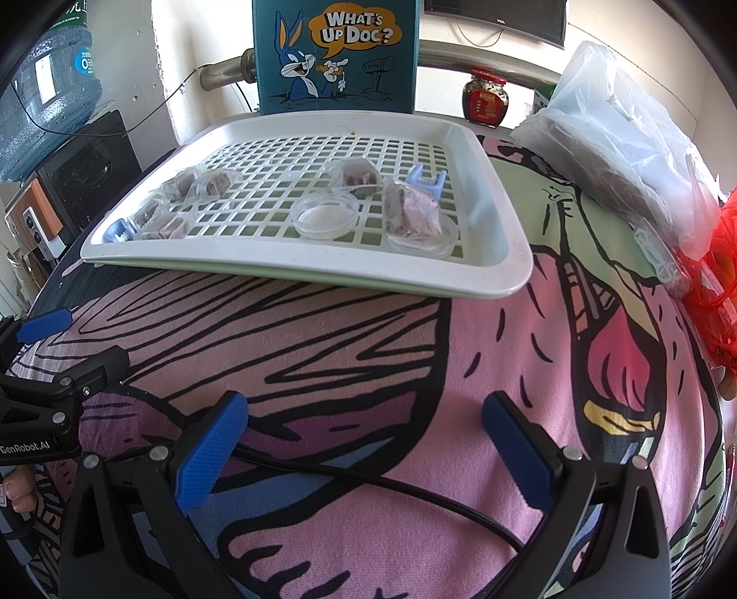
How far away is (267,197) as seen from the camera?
18.9 cm

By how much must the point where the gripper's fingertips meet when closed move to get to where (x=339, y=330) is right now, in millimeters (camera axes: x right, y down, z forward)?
(-13, -27, 5)

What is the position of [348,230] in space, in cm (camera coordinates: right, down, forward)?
(-1.0, -4.7, 16.0)

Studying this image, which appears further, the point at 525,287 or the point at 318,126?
the point at 318,126

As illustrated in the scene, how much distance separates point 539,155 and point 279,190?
0.332 metres

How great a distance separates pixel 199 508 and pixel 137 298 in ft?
0.471

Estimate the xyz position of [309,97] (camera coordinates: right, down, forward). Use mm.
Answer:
(-88, -340, 350)

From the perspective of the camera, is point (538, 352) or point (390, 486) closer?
point (390, 486)

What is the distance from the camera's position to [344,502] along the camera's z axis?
0.088 metres

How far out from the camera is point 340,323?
0.449 ft

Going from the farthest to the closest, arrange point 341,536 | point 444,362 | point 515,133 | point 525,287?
point 515,133, point 525,287, point 444,362, point 341,536

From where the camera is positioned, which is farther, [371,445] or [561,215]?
[561,215]

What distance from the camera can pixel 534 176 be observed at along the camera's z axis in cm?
24.7

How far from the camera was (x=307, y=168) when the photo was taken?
217 millimetres

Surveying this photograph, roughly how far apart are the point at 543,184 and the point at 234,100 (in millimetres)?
673

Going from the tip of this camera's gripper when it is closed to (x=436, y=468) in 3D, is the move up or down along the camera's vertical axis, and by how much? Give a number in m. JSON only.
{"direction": "down", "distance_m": 0.025}

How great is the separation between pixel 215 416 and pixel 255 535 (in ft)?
0.168

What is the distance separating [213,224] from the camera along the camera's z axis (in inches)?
6.76

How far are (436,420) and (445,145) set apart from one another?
265 millimetres

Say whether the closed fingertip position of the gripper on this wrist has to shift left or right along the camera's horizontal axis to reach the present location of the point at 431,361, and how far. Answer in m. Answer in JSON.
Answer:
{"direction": "right", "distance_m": 0.029}

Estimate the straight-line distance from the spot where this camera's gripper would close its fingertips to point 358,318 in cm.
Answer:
3.4

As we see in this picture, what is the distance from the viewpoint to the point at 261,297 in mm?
147

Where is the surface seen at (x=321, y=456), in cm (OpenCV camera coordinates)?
(-1.7, 5.7, 9.9)

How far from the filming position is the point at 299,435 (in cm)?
10.4

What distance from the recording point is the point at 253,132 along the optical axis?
0.274m

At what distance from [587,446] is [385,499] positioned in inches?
3.88

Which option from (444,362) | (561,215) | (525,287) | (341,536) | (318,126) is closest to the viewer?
(341,536)
